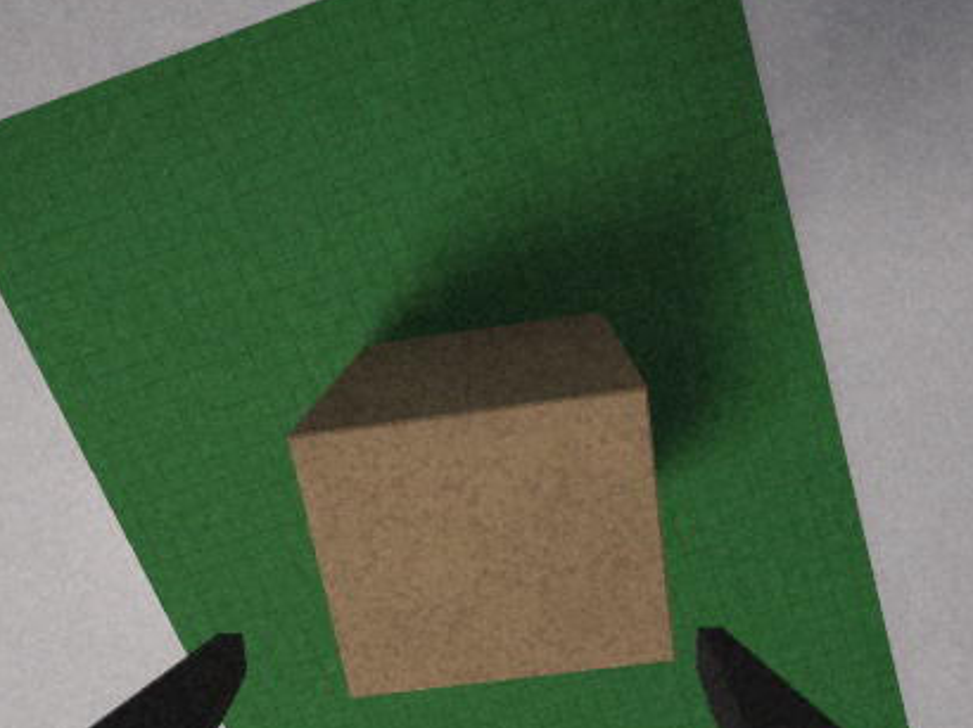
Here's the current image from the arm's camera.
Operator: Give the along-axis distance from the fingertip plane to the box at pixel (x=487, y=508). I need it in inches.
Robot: About 2.2 in
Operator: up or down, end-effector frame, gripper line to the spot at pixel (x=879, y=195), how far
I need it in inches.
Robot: 3.1 in up
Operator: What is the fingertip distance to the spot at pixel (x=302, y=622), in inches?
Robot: About 7.8 in
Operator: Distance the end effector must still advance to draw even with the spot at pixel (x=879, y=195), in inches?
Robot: About 5.8 in
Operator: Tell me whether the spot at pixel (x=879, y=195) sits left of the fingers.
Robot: No
